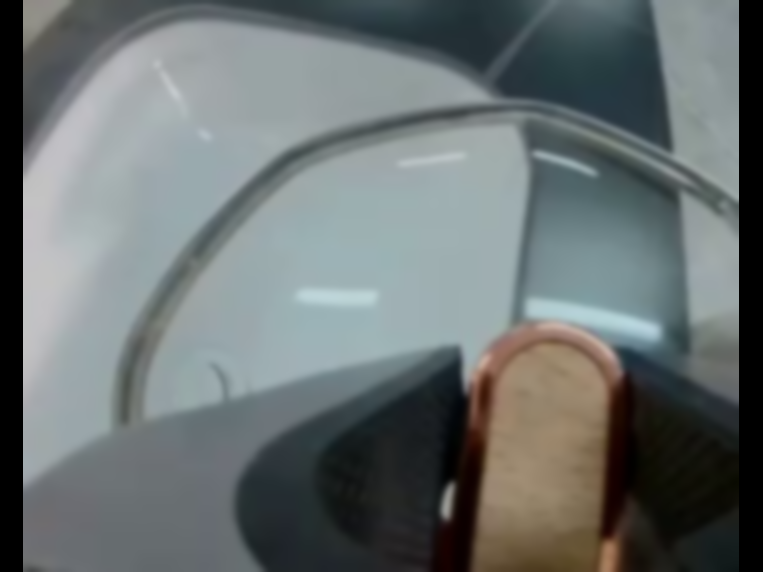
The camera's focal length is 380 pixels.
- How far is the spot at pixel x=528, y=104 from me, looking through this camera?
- about 17.7 cm
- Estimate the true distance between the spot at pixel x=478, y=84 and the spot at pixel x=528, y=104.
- about 3.3 cm
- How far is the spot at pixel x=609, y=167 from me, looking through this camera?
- about 16.3 cm
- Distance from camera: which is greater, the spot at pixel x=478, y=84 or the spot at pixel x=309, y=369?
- the spot at pixel x=309, y=369
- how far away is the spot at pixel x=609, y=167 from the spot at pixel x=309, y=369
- about 24.8 cm
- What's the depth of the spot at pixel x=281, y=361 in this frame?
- about 31.2 cm
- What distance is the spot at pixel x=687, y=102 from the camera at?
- about 99.1 cm
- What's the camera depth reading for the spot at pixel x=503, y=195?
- about 17.1 cm
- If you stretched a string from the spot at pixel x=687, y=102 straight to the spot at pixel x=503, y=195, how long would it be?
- about 148.1 cm
